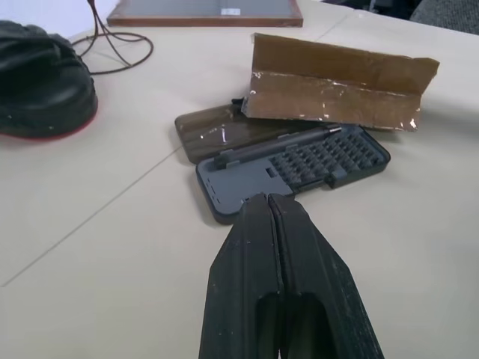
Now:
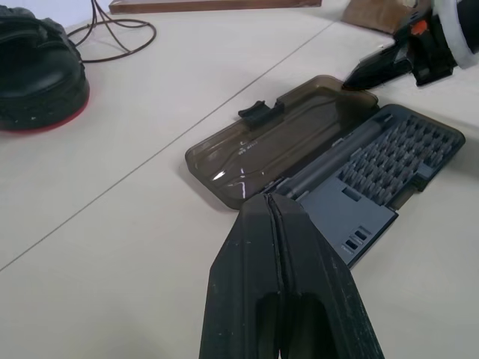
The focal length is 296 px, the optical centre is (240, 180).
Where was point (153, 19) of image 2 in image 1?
[150, 33]
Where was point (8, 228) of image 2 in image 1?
[40, 224]
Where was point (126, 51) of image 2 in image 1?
[126, 64]
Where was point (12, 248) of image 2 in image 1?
[46, 241]
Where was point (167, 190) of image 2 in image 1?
[176, 191]
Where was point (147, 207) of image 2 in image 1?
[160, 206]
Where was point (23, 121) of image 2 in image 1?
[41, 130]
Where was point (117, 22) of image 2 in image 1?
[116, 35]
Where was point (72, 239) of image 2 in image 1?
[98, 233]
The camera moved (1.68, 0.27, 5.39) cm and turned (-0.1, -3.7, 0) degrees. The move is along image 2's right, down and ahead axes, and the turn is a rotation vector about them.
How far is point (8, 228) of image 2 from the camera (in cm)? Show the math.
In image 1: (40, 224)
Lens distortion: small
Corrected for the turn = (40, 224) rotated by (0.1, 3.7, 0) degrees = (67, 222)
Shift in x = 67 - 8 = 59 px
Pixels from centre = 67 - 240 = -173 px
Depth = (focal length · move right - pixels from centre · move ahead) / shift = (296 · 1.68 - (-173) · 5.39) / 59 = (497.28 - (-932.47)) / 59 = 1429.75 / 59 = 24.2 cm
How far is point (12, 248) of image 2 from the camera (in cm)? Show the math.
In image 1: (46, 241)
Lens distortion: small
Corrected for the turn = (46, 241) rotated by (0.1, 3.7, 0) degrees = (72, 238)
Shift in x = 72 - 12 = 60 px
Pixels from centre = 72 - 240 = -168 px
Depth = (focal length · move right - pixels from centre · move ahead) / shift = (296 · 1.68 - (-168) · 5.39) / 60 = (497.28 - (-905.52)) / 60 = 1402.8 / 60 = 23.4 cm
